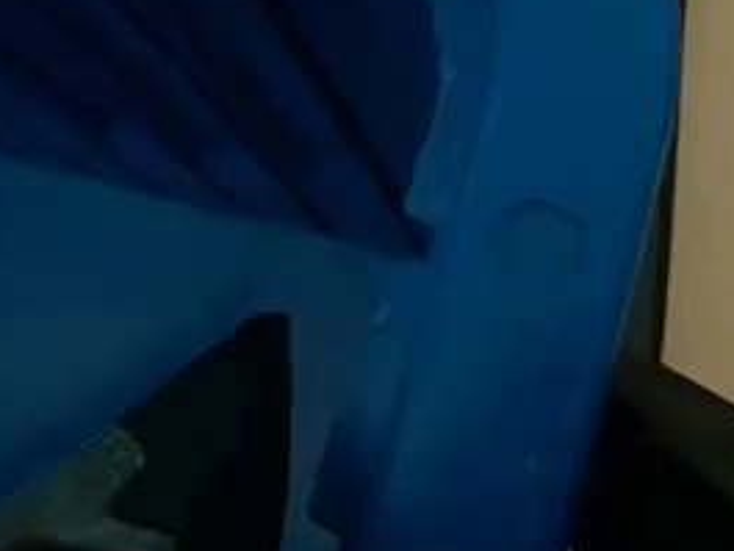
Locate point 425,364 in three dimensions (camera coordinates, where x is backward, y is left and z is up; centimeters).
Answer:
(-8.6, -0.5, -0.8)

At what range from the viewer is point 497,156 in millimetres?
87

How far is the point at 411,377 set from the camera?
0.086 meters

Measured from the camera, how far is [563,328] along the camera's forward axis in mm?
85

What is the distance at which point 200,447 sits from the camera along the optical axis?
0.073m

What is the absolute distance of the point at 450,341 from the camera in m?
0.086

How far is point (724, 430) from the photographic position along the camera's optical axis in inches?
3.06

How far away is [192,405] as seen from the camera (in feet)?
0.263

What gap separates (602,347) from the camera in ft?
0.279

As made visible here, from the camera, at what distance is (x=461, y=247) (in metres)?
0.087

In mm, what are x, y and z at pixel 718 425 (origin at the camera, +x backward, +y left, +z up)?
(-78, -30, -12)

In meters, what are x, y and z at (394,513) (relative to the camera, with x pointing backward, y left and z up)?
(-0.084, -0.002, -0.021)
